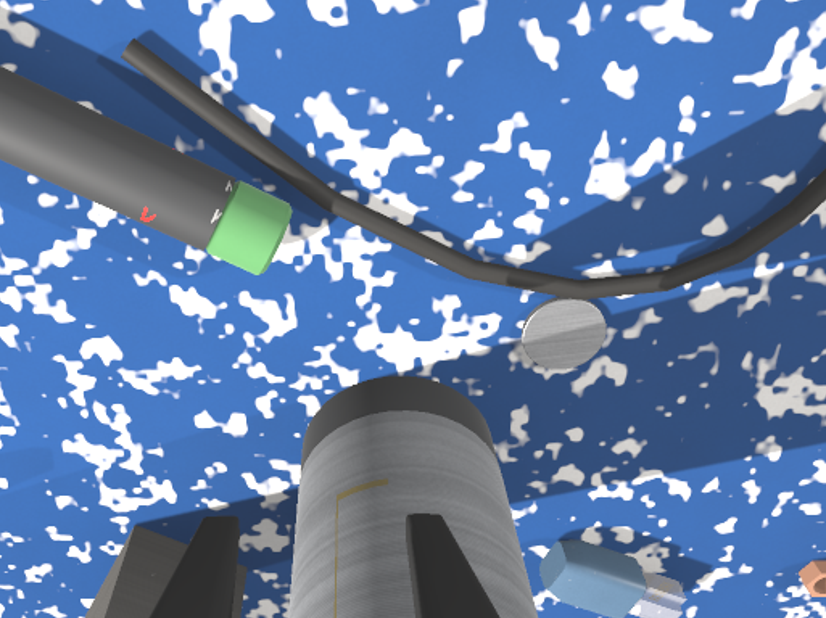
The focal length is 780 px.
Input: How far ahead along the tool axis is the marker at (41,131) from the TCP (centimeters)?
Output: Approx. 4.4 centimeters
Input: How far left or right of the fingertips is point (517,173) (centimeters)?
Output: Right by 4.3 centimeters
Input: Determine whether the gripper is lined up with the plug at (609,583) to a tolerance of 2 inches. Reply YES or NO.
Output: NO
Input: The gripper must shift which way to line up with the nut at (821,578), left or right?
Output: Right
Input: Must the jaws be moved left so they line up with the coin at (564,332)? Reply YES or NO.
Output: NO
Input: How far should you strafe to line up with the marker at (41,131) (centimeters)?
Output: Left by 5.4 centimeters
